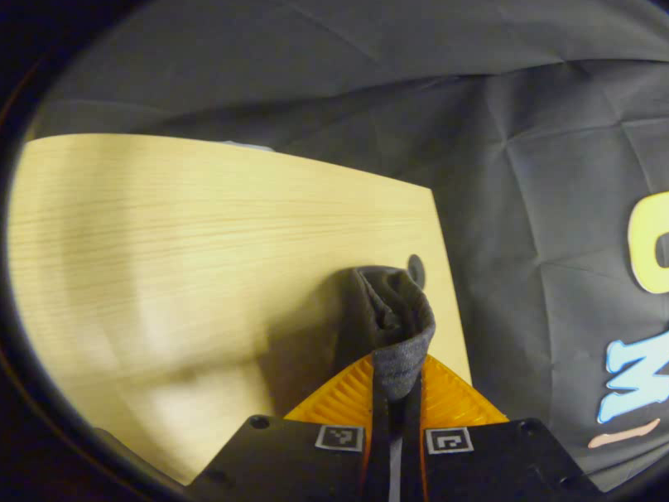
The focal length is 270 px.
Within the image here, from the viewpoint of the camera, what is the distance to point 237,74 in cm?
57.4

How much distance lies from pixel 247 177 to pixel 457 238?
0.669 meters

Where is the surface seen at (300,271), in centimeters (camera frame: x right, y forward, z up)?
(-3.0, 22.9, -2.0)

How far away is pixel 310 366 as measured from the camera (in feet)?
0.688

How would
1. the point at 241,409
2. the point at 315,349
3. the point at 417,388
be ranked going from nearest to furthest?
the point at 417,388, the point at 241,409, the point at 315,349

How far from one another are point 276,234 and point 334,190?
0.104 metres

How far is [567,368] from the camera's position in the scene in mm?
459

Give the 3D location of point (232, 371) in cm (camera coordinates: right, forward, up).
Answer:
(-8.0, 16.6, -9.7)

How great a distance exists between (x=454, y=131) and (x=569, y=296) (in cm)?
70.6

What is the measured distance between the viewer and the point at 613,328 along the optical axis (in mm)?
385

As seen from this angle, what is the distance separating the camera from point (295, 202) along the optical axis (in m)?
0.241

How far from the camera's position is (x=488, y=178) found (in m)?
0.664

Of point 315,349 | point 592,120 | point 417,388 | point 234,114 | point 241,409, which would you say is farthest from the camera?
point 234,114

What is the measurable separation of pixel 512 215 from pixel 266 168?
676 mm

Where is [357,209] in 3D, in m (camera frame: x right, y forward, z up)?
(0.026, 0.309, 0.055)

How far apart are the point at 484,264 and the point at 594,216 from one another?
368 mm

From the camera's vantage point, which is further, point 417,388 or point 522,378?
point 522,378

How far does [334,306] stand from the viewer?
0.249 meters

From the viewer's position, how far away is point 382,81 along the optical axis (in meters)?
0.759

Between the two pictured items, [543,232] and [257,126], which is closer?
[543,232]

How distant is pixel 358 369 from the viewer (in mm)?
111

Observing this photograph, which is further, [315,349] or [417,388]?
[315,349]

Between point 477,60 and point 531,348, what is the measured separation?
1079 mm
